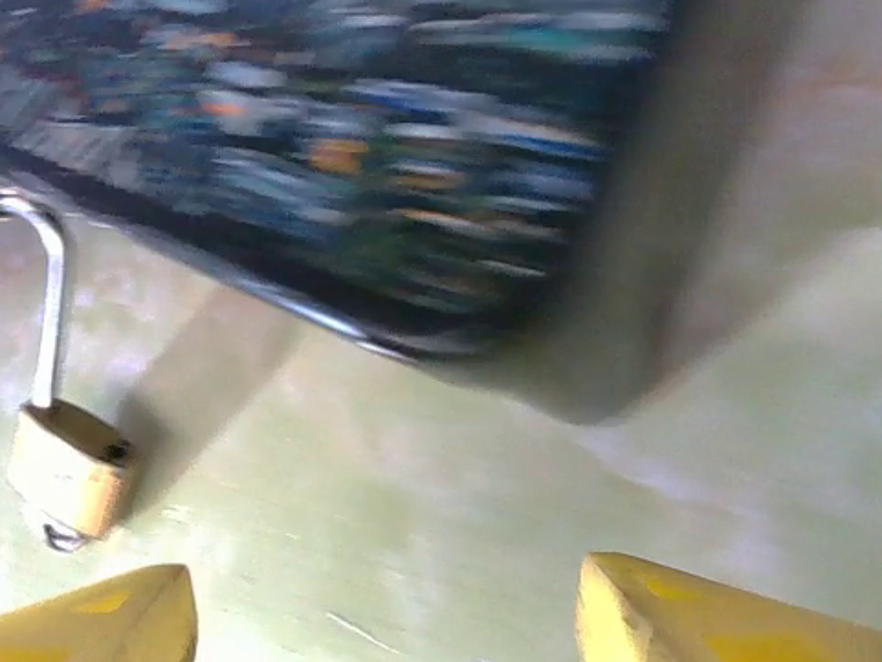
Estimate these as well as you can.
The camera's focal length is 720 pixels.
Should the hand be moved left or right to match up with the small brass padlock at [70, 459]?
left
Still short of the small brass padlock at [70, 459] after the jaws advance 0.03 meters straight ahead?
yes
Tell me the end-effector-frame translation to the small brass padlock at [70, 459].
left 0.073 meters, down 0.029 meters and forward 0.069 meters
